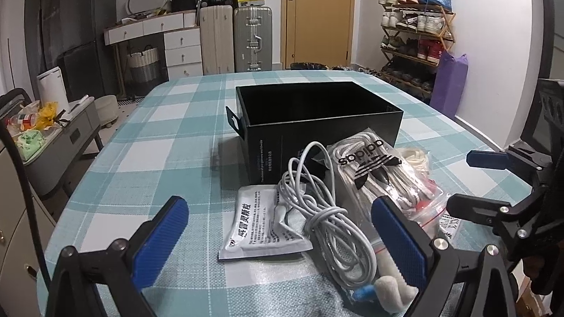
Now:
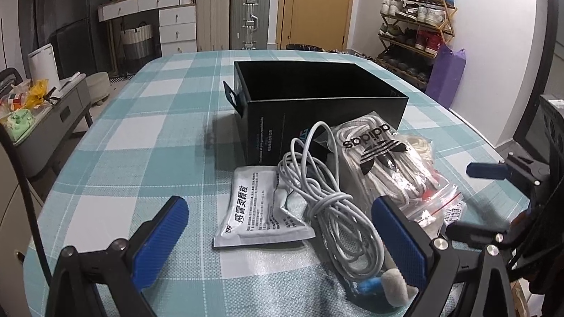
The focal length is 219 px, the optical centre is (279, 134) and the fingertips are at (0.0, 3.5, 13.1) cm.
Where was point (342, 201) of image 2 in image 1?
[337, 215]
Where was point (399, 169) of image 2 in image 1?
[392, 182]
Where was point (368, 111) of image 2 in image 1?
[363, 128]
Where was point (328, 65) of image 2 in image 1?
[326, 86]
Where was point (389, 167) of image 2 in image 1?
[382, 181]
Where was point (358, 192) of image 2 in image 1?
[353, 206]
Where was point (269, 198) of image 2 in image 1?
[270, 214]
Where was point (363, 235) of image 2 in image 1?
[357, 247]
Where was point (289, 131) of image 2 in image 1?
[288, 152]
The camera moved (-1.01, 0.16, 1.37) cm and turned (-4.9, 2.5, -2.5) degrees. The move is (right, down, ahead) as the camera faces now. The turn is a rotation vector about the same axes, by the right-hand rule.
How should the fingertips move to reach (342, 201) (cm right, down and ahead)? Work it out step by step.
In image 1: (337, 215)
Lens distortion: small
Without the rotation = (337, 215) rotated by (4.9, -2.5, 2.5) degrees = (322, 196)
Disparity in x = 322 - 342 = -20 px
Pixels from centre = 322 - 279 = 43 px
Depth = (focal length * move right - pixels from centre * move ahead) / disparity = (219 * (-1.01) - 43 * 1.37) / (-20) = (-221.19 - 58.91) / (-20) = -280.1 / (-20) = 14.0 cm
Right of the camera: about 4.3 cm
Down from the camera: about 4.6 cm
Offset = (right, down, depth) - fingertips = (4.3, 4.6, 14.0) - (0.0, 3.5, 13.1) = (4.3, 1.1, 0.9) cm
Between the fingers? maybe
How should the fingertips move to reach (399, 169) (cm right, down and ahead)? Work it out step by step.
In image 1: (392, 182)
Lens distortion: too large to triangulate
Depth: about 14.9 cm
Right of the camera: about 9.3 cm
Down from the camera: about 2.7 cm
Offset = (right, down, depth) - fingertips = (9.3, 2.7, 14.9) - (0.0, 3.5, 13.1) = (9.3, -0.8, 1.8) cm
Between the fingers? no
